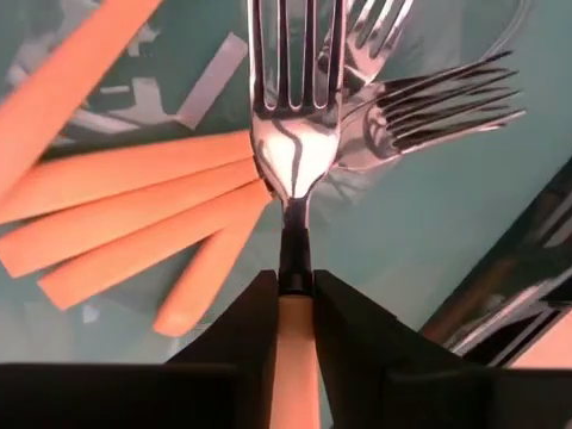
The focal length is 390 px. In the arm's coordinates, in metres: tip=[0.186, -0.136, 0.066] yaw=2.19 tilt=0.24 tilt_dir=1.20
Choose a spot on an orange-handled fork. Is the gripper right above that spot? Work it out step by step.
Orange-handled fork: at (291, 142)
Where the gripper would land: (291, 285)
Gap right in the image ≈ 0.001 m
Gap up in the image ≈ 0.037 m
Image right, in the arm's axes = (cos(yaw), sin(yaw)) = (cos(2.19), sin(2.19)) = (-0.580, 0.814)
Image up, in the arm's axes = (-sin(yaw), cos(yaw)) = (-0.814, -0.580)
Move = gap right * image right + gap up * image up = 0.001 * (-0.580, 0.814) + 0.037 * (-0.814, -0.580) = (-0.031, -0.021) m
Target = tip + move = (0.186, -0.136) + (-0.031, -0.021) = (0.155, -0.157) m
Distance to move = sqrt((-0.031)^2 + (-0.021)^2) = 0.037 m
Lined up (within 0.02 m)? 0.037 >= 0.02, so no
